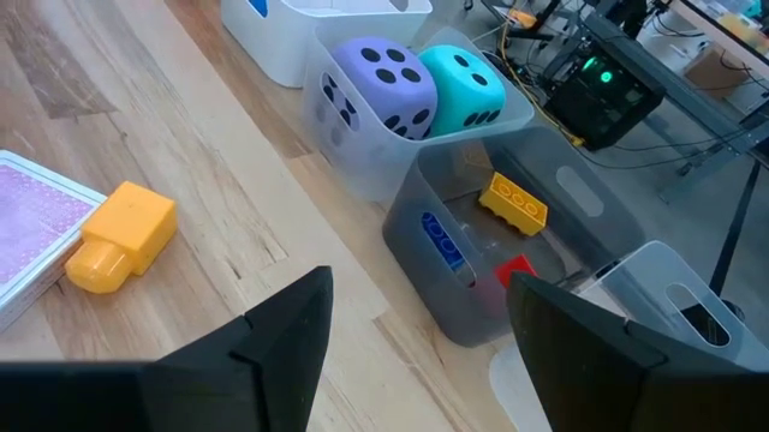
Input: If this image were rotated 180 degrees, on which side of the purple die at x=388, y=73 would the yellow brick at x=506, y=198 be, left or right?
Output: left
Input: If the purple die at x=388, y=73 should be pushed toward the yellow brick at x=506, y=198, do the fingers go on its left or right side in the camera image?
Output: left
